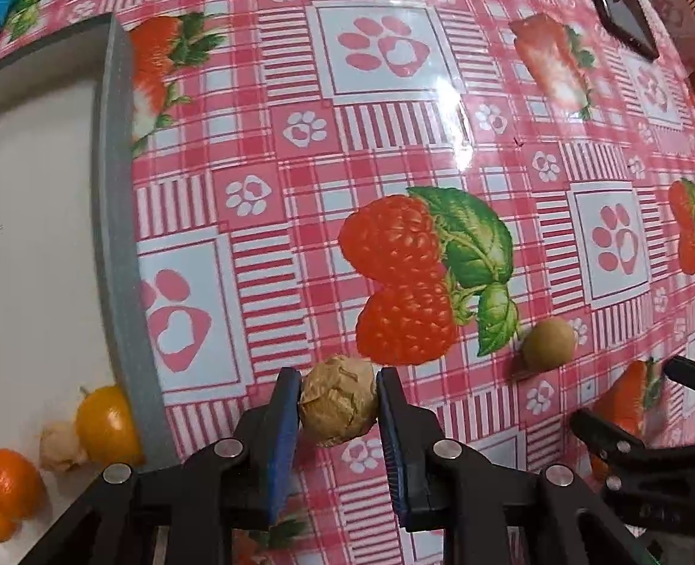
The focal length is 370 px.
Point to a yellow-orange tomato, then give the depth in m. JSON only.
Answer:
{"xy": [107, 422], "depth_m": 0.111}

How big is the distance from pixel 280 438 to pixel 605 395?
0.672 feet

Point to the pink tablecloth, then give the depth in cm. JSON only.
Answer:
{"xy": [383, 125], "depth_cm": 16.5}

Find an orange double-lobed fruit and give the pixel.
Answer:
[2, 494]

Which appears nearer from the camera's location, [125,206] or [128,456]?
[128,456]

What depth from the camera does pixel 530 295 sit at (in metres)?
0.174

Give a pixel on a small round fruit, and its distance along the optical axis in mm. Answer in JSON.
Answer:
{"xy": [338, 401], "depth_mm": 104}

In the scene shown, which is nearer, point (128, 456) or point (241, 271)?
point (128, 456)

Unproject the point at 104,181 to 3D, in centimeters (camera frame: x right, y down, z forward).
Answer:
(-8.9, -3.7, 11.1)

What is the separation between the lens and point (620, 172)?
0.625ft

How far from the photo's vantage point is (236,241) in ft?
0.499

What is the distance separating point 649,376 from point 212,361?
0.275 metres

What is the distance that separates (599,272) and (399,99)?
0.151 meters

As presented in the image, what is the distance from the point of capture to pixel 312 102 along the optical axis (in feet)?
0.523

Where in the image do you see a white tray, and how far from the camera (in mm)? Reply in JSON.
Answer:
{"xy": [118, 208], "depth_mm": 125}

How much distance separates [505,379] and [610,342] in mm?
83

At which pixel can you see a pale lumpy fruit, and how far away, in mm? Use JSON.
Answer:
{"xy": [60, 445], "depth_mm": 110}

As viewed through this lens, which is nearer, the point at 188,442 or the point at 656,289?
the point at 188,442

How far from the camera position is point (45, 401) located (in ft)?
0.426

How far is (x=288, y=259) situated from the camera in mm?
156

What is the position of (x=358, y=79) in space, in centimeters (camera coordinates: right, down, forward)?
(0.6, -10.0, 16.4)

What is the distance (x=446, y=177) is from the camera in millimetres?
169

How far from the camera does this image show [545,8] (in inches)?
7.47
